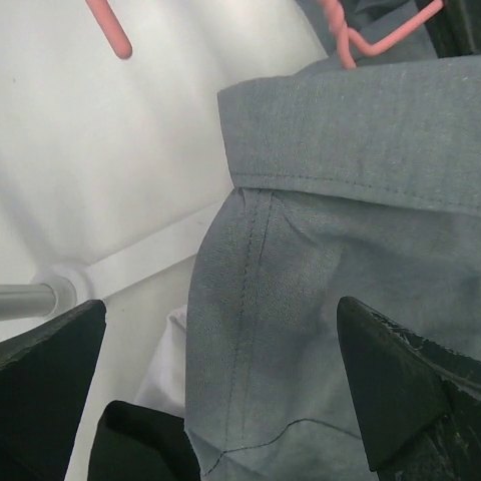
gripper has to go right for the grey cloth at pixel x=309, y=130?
Yes

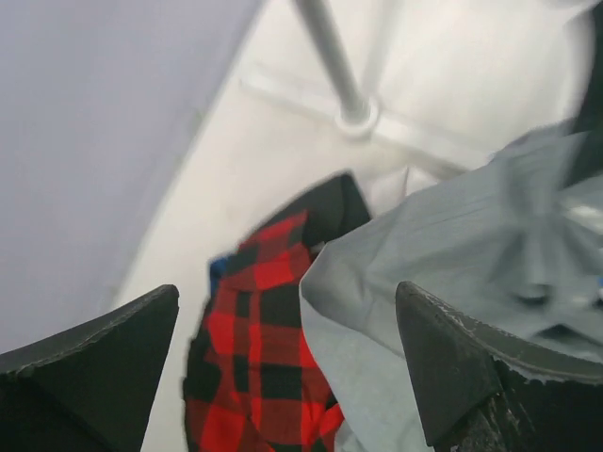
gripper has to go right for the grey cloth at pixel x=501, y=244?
Yes

